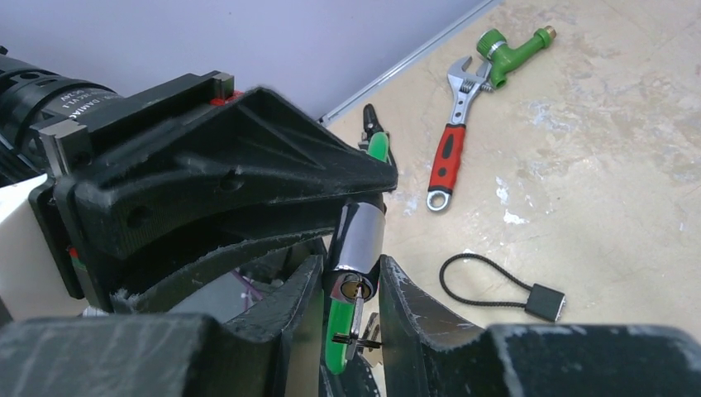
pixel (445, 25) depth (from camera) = 65.3 cm
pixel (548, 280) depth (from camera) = 39.9 cm
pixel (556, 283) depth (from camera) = 39.4 cm
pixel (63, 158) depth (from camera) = 10.0 cm
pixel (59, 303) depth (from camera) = 12.2 cm
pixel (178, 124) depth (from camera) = 13.5 cm
